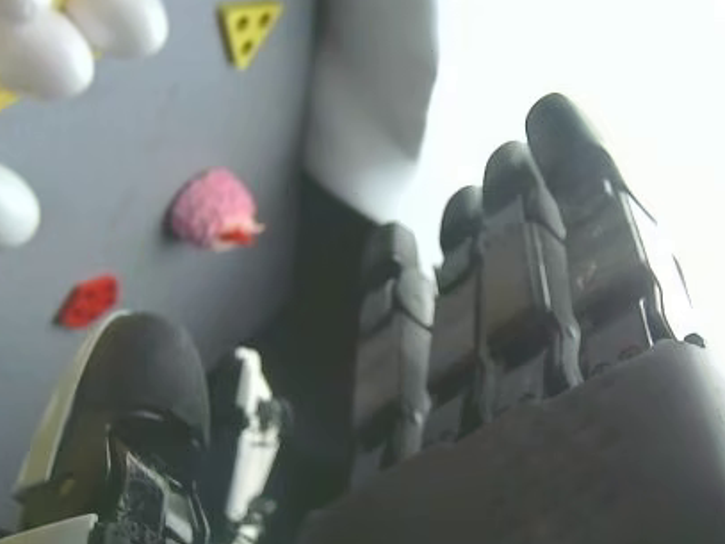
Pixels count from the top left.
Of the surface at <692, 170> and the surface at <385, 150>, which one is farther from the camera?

surface at <385, 150>

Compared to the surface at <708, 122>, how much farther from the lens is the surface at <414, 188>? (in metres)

0.206

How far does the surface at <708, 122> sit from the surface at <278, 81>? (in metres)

0.320

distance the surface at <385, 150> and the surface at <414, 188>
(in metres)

0.042

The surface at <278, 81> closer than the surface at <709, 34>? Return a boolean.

False

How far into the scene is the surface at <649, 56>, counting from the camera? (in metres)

0.346

